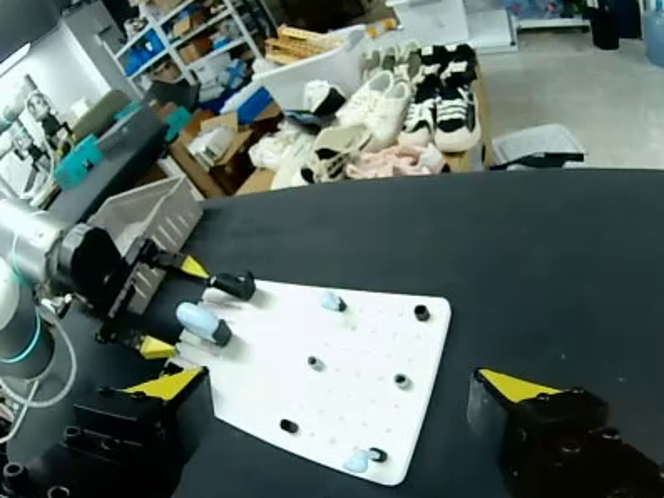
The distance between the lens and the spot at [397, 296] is 0.31m.
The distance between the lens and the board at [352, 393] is 0.27m.
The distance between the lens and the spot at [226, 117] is 2.04m.
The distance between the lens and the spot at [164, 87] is 3.71m.
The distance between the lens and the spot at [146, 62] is 3.62m.
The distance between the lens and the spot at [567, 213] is 0.29m.
